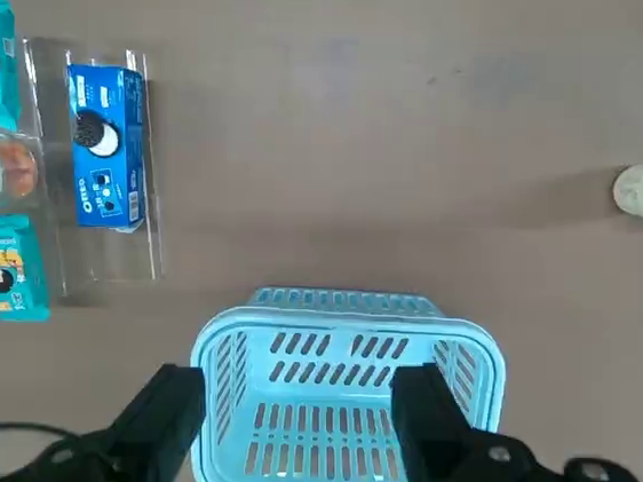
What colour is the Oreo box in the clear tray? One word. Blue
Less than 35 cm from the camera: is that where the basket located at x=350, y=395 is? no
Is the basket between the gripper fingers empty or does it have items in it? The basket looks empty.
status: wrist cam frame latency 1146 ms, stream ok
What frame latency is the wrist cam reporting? The wrist cam reports a frame latency of 1146 ms.
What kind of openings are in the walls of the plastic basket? It has rows of elongated slots, some of them slanted.
